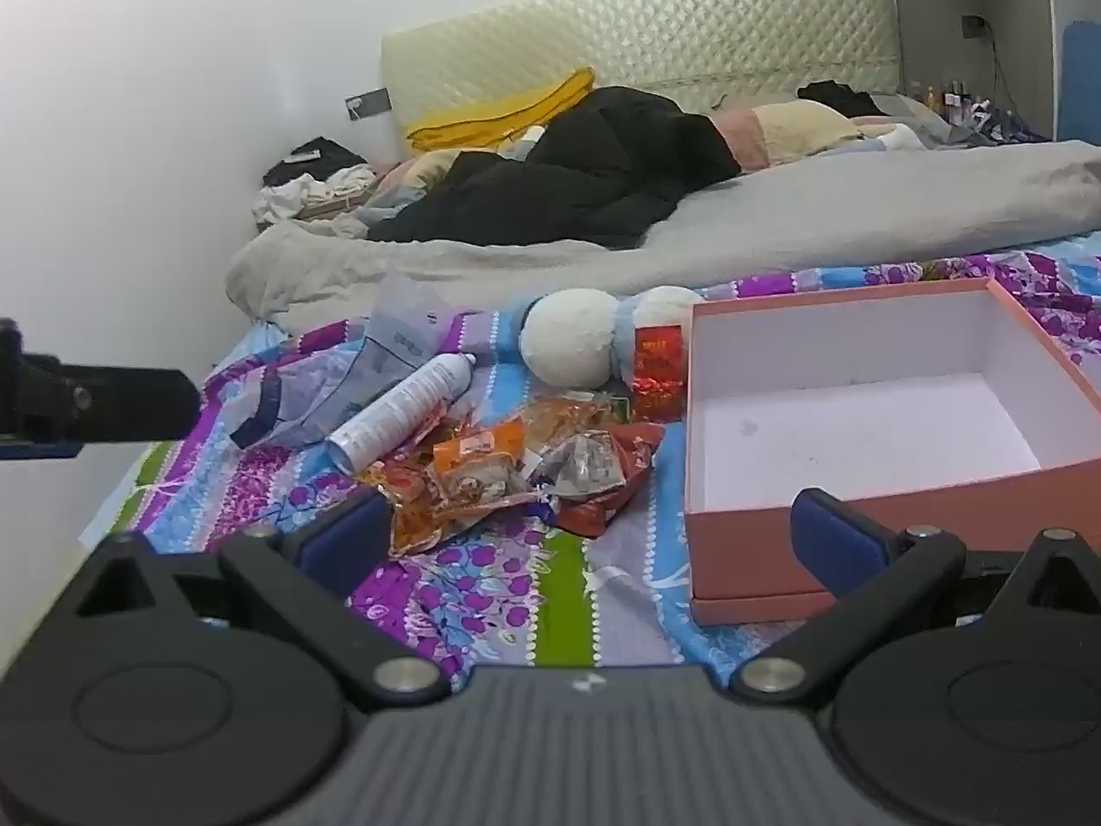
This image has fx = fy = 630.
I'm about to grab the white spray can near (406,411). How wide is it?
2.4 in
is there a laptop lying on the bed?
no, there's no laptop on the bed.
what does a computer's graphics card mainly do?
it mainly renders the images and video shown on the screen.
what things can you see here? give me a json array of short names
["open pink box", "white spray can", "packaged snacks", "clear plastic bag", "white and blue plush item", "floral bed sheet", "black bedding or clothing", "yellow folded cloth", "padded headboard", "gripper"]
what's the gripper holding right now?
the gripper isn't holding anything, its jaws are open and empty.
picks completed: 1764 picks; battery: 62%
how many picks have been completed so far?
1764 picks have been completed so far.
